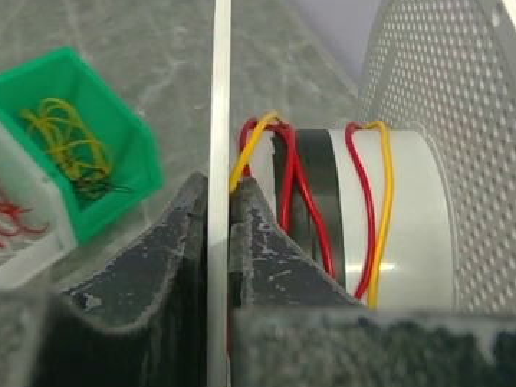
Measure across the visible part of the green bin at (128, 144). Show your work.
Real span: about 18.7 cm
Opposite edges: (28, 60), (129, 209)
Apparent span = sqrt((129 - 28)^2 + (209 - 60)^2) = 180 px
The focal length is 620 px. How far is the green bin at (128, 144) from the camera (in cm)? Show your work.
Distance from the camera = focal length * real span / apparent span = 620 * 18.7 / 180 = 64.4 cm
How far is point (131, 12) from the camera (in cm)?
86.9
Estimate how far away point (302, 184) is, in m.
0.17
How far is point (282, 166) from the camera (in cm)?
17.3
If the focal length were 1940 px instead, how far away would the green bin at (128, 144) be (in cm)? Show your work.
Distance from the camera = focal length * real span / apparent span = 1940 * 18.7 / 180 = 201.5 cm
